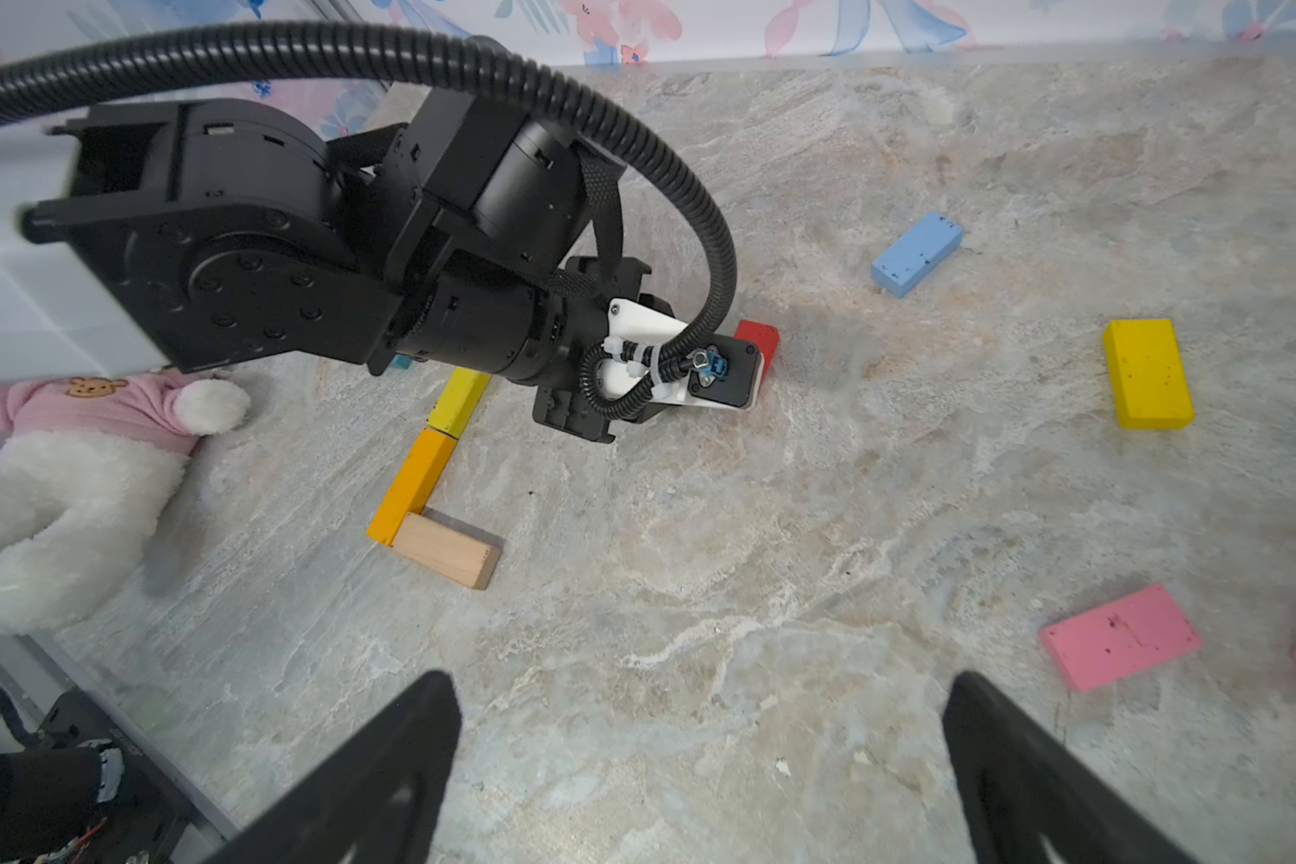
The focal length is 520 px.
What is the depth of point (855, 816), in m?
0.271
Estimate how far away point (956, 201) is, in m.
0.403
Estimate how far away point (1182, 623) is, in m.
0.255
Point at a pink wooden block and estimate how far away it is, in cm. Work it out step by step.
Location: (1122, 638)
Opposite edges: (1055, 664), (1183, 614)
Apparent span = sqrt((1183 - 1055)^2 + (664 - 614)^2) = 137 px
Actual span: about 6.5 cm
Depth = focal length * actual span / apparent span = 520 * 6.5 / 137 = 24.7 cm
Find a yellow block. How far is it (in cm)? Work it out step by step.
Location: (1153, 402)
Opposite edges: (1139, 319), (1158, 428)
Apparent span = sqrt((1158 - 1139)^2 + (428 - 319)^2) = 111 px
Actual span: about 6.4 cm
Depth = focal length * actual span / apparent span = 520 * 6.4 / 111 = 30.0 cm
